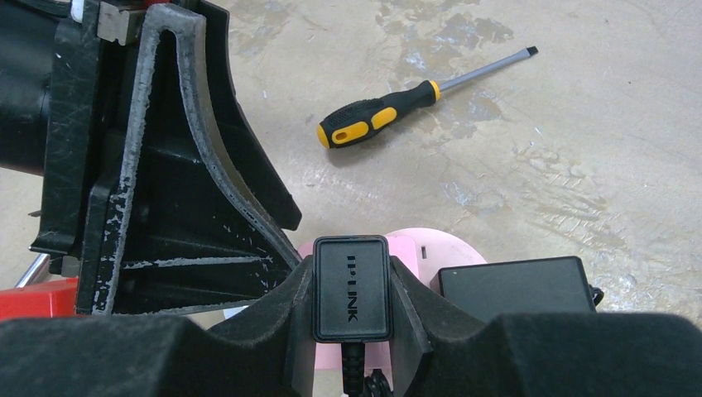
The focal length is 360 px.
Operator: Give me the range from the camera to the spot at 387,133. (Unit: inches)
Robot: 11.6 inches
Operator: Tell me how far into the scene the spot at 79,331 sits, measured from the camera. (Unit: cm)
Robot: 3.3 centimeters
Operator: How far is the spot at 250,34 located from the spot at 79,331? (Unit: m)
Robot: 0.380 meters
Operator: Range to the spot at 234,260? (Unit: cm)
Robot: 13.8 centimeters
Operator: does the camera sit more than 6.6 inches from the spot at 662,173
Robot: Yes
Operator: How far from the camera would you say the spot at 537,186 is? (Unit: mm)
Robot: 263 millimeters
